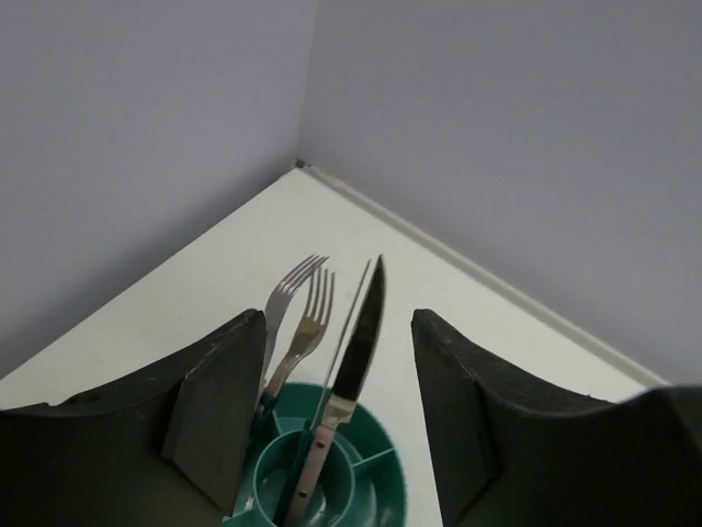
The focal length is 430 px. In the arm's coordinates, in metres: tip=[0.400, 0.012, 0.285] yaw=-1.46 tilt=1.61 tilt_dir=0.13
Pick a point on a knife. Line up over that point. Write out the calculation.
Knife: at (357, 359)
Going straight down, the gripper lands at: (276, 479)
Error right in the picture ≈ 0.030 m
Error up in the picture ≈ 0.038 m
Picture right, in the arm's axes = (cos(yaw), sin(yaw)) = (cos(-1.46), sin(-1.46)) = (0.111, -0.994)
Picture up, in the arm's axes = (-sin(yaw), cos(yaw)) = (0.994, 0.111)
Move = error right * picture right + error up * picture up = 0.030 * (0.111, -0.994) + 0.038 * (0.994, 0.111) = (0.041, -0.026) m
New position = tip + move = (0.400, 0.012) + (0.041, -0.026) = (0.441, -0.014) m
Length of the move = sqrt(0.041^2 + (-0.026)^2) = 0.049 m
Lined up before the move (within 0.02 m)? 0.049 >= 0.02, so no
